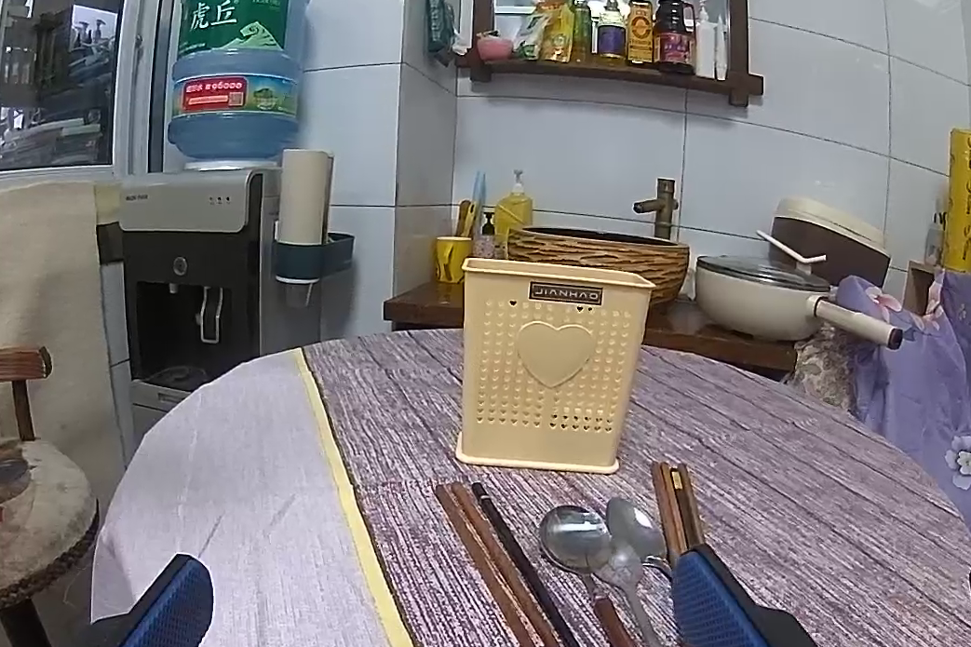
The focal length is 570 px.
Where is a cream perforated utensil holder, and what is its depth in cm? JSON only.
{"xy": [550, 334], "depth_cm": 41.0}
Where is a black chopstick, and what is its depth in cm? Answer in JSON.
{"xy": [483, 498], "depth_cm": 39.2}
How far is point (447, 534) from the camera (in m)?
0.356
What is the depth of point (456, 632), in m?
0.272
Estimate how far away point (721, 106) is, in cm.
117.9
